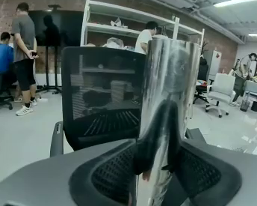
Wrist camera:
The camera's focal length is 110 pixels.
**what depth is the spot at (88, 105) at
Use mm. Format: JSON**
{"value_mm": 558}

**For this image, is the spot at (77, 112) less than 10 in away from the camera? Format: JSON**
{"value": false}

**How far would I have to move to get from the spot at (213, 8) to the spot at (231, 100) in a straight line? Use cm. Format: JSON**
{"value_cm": 316.8}

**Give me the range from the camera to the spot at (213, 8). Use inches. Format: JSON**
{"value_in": 88.5}

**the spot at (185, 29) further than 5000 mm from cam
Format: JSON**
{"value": false}

